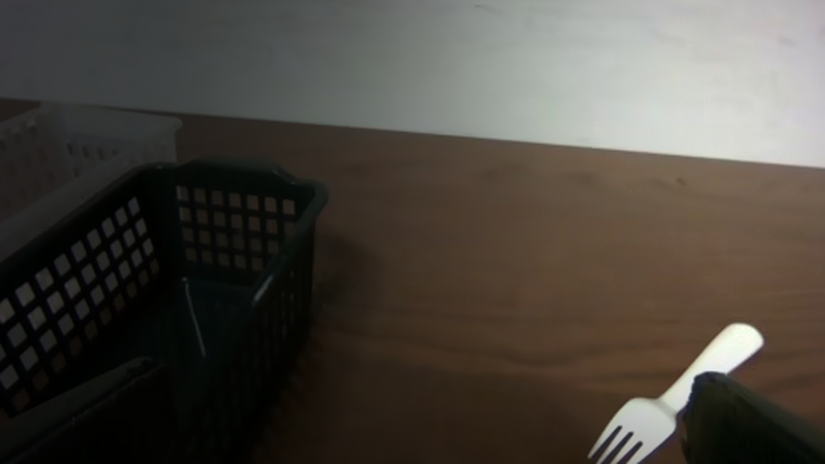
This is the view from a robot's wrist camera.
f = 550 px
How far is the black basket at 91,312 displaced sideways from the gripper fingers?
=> I need to move sideways to line up with the black basket at 91,312, and the move is 18.8 centimeters to the left.
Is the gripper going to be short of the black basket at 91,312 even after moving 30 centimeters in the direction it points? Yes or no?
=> No
